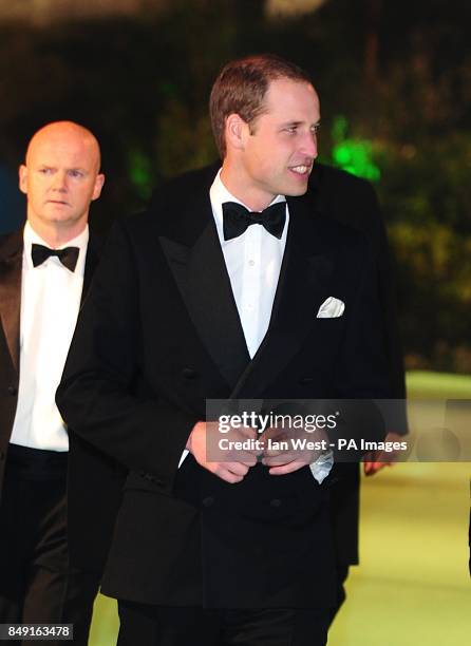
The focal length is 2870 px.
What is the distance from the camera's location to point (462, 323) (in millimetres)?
30781

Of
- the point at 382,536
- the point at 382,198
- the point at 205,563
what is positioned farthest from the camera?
the point at 382,198

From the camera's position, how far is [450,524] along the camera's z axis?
15.4 metres

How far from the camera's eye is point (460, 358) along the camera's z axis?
30656mm

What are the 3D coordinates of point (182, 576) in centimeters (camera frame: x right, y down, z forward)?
(-12, 55, 623)

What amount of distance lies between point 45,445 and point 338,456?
2266 millimetres

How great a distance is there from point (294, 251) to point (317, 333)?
8.0 inches

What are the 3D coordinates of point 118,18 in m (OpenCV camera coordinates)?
(-1.29, -3.38, 31.78)

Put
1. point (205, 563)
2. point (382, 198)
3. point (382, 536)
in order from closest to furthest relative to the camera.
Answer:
point (205, 563) < point (382, 536) < point (382, 198)

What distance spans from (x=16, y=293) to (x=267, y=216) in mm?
2180

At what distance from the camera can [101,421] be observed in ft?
20.3

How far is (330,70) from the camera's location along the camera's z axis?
31.1m

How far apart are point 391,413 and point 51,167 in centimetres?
232

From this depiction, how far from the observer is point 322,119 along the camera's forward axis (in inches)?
1188

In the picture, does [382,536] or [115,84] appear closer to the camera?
[382,536]

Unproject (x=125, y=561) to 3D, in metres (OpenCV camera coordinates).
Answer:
(-0.24, 0.53, 6.33)

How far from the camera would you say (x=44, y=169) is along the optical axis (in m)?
8.89

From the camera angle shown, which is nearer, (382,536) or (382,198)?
(382,536)

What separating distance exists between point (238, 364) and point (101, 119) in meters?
26.2

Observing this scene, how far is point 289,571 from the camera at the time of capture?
6.26m

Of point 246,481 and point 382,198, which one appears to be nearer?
point 246,481

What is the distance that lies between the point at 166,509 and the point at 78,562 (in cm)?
189

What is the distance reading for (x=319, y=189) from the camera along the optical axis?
31.6 feet
